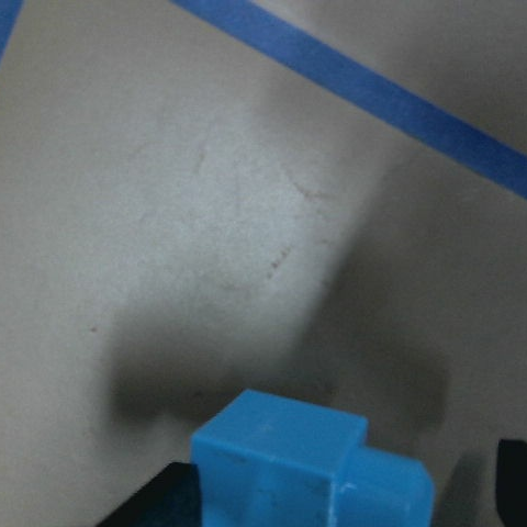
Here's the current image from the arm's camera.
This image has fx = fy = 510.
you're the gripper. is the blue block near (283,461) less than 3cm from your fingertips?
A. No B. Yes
A.

